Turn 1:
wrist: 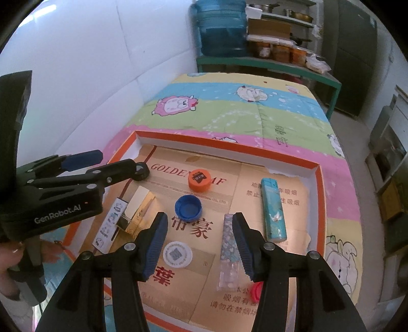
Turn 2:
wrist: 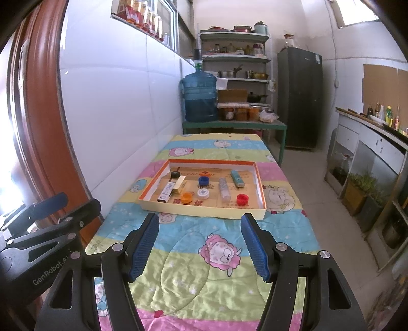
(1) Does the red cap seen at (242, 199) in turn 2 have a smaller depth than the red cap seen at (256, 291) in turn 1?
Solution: no
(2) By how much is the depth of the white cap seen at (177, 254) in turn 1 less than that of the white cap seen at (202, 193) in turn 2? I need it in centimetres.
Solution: 25.5 cm
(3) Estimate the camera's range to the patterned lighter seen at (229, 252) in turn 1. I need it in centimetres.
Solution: 13.6 cm
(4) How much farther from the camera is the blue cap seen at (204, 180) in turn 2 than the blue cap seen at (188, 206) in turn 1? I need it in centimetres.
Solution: 27.7 cm
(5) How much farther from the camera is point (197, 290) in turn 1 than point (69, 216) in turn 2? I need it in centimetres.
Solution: 3.9 cm
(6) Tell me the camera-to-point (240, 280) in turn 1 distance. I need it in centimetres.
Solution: 13.3 cm
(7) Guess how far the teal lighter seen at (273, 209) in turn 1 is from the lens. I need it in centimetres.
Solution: 16.3 cm
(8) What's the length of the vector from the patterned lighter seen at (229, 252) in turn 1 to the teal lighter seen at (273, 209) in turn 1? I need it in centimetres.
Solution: 7.2 cm
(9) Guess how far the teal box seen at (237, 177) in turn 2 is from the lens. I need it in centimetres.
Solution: 45.1 cm
